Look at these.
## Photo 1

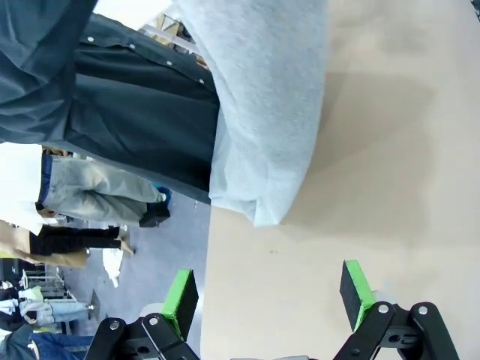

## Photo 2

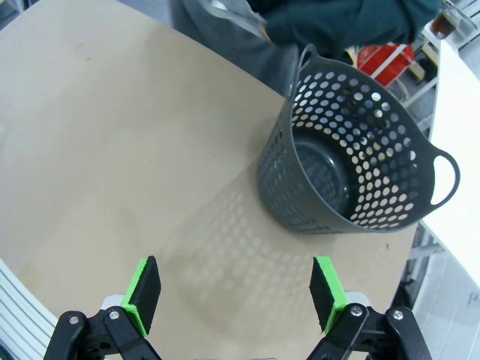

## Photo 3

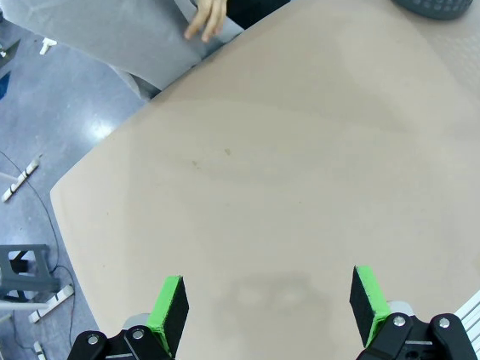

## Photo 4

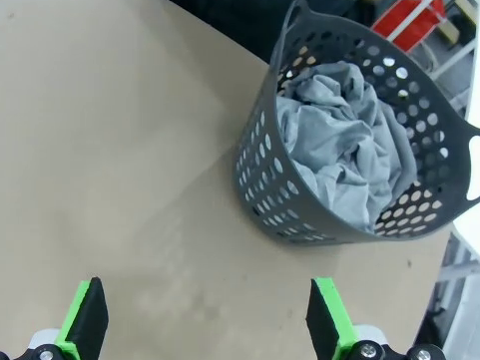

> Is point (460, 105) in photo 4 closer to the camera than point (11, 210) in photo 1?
Nope.
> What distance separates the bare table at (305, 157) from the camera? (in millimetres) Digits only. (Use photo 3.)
444
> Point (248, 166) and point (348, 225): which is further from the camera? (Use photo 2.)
point (248, 166)
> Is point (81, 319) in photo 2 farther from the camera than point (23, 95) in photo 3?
Nope.
